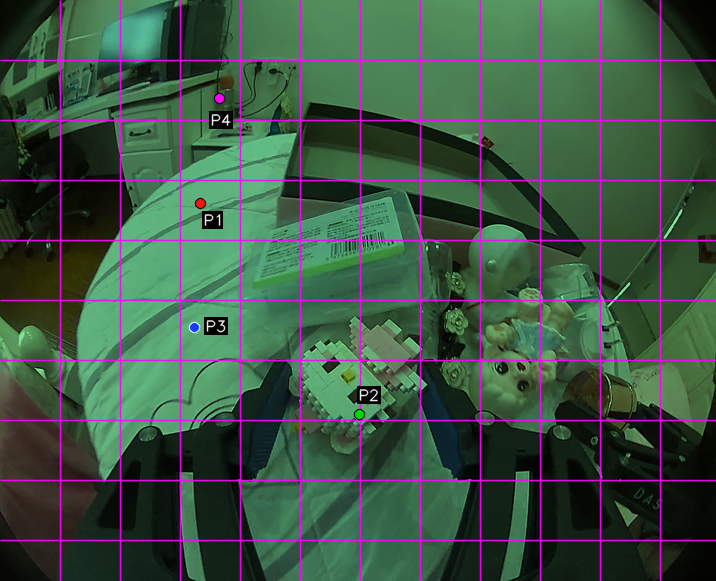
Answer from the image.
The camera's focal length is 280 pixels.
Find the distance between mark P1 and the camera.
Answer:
19.6 cm
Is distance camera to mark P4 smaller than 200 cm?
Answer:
Yep
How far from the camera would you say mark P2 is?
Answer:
9.5 cm
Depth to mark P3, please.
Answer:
12.7 cm
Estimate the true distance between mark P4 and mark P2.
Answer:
141.9 cm
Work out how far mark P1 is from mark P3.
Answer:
12.4 cm
